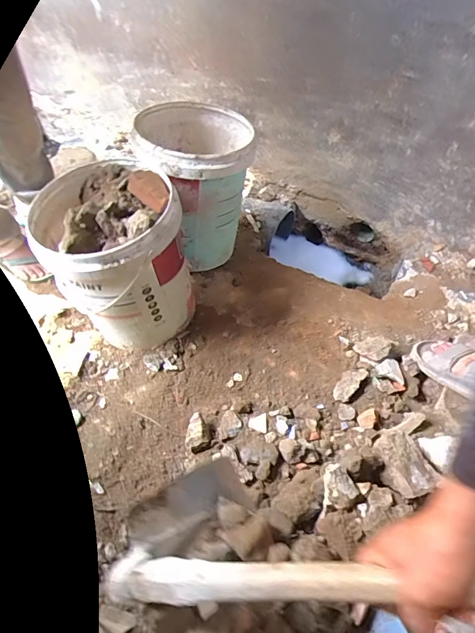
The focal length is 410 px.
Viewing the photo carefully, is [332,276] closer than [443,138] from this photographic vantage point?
No

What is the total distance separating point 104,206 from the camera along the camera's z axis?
0.822 m

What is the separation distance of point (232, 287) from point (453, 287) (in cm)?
62.0

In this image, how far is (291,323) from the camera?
1074mm

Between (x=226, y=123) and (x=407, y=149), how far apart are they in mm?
479

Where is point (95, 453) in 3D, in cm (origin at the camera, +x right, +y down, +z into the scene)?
(-31.8, 30.7, 91.2)

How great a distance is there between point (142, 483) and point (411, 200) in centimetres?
102.1

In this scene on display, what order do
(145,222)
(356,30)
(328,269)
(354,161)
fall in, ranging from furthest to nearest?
1. (328,269)
2. (354,161)
3. (356,30)
4. (145,222)

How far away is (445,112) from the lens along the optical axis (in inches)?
38.09

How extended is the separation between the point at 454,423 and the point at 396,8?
88.3 centimetres

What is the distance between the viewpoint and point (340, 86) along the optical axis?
1058 millimetres

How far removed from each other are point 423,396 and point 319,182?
0.724 metres

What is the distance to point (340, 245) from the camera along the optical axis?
1411mm

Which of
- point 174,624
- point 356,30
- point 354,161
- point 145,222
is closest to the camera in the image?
point 174,624

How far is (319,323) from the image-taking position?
3.523 ft

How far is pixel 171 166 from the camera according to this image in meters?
0.923

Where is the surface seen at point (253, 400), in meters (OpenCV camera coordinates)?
(0.036, 0.195, 0.949)

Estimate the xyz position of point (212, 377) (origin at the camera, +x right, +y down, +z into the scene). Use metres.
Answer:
(-0.062, 0.149, 0.995)

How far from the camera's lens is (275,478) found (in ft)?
2.675

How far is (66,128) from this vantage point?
179.4 centimetres

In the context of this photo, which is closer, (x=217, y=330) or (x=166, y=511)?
(x=166, y=511)

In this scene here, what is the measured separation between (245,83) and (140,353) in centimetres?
83.0
